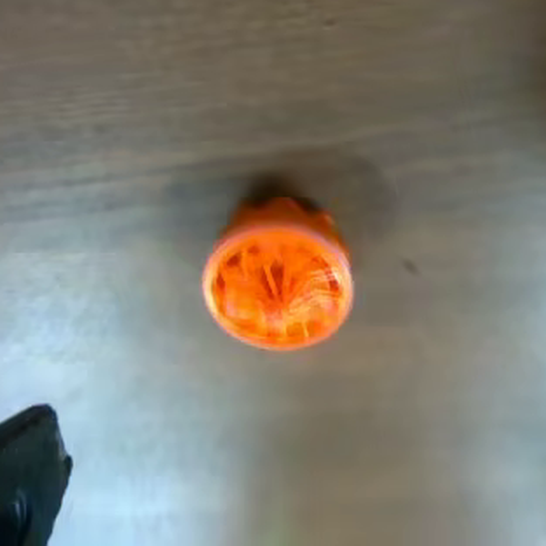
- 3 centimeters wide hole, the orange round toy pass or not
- no
